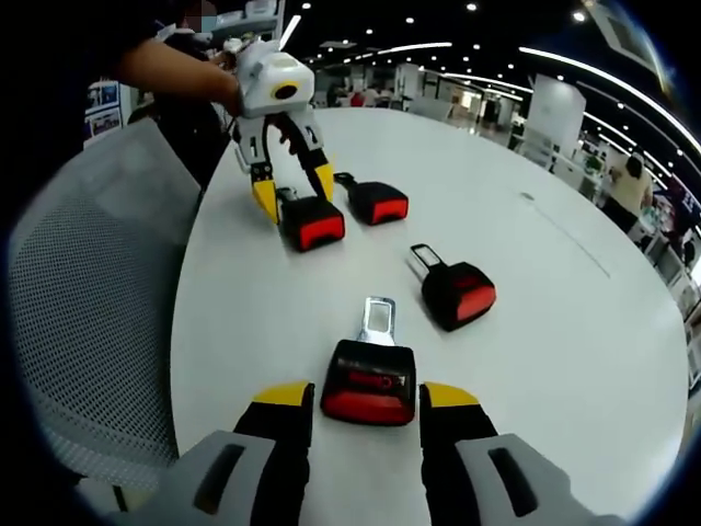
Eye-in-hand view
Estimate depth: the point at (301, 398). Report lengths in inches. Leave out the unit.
3.4

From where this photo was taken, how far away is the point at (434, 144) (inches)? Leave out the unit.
24.6

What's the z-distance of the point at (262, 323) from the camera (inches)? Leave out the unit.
6.5

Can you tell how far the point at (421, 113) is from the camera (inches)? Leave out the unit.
58.7

